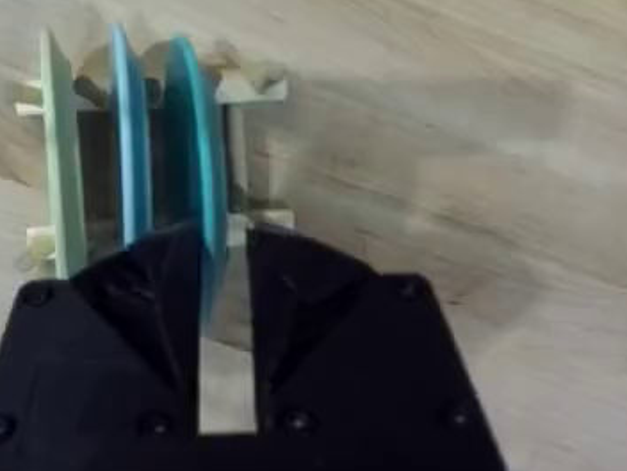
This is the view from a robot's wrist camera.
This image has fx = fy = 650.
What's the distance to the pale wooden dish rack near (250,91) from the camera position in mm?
approx. 297 millimeters
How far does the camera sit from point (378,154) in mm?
approx. 331 millimeters
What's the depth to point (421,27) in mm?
approx. 326 millimeters
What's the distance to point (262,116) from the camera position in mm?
approx. 317 millimeters
